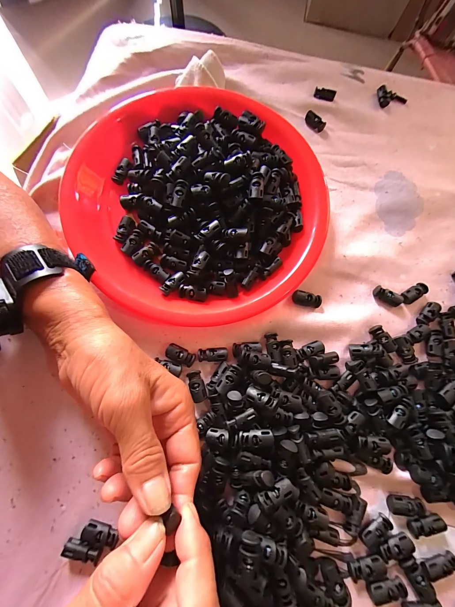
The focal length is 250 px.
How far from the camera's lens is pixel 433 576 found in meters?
0.193

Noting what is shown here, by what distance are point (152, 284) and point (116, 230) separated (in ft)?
0.223

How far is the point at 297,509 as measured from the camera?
0.624ft

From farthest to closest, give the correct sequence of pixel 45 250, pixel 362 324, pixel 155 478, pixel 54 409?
pixel 362 324 > pixel 54 409 > pixel 45 250 > pixel 155 478

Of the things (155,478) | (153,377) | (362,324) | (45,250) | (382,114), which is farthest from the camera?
(382,114)

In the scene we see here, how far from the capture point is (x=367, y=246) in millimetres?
273

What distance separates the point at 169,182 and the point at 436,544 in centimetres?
39.3

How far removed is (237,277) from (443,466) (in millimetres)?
237

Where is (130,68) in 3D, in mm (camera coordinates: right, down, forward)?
(-124, -301, 315)

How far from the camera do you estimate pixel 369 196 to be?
290 mm

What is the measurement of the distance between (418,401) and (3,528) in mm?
361

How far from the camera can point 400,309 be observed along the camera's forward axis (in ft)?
0.845

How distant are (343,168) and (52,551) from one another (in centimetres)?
46.5

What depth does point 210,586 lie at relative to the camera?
0.386 ft

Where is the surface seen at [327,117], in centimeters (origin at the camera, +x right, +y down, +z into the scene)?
(12.7, -23.7, 31.2)

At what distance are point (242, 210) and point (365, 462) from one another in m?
0.252

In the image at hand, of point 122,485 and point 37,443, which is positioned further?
point 37,443

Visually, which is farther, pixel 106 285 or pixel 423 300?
pixel 423 300

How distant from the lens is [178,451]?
6.56 inches

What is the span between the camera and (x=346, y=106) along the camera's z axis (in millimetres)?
322

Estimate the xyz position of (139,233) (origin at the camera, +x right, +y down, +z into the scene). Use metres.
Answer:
(-0.088, -0.071, 0.246)

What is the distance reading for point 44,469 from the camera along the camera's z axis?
0.202 m

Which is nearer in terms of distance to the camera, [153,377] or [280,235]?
[153,377]
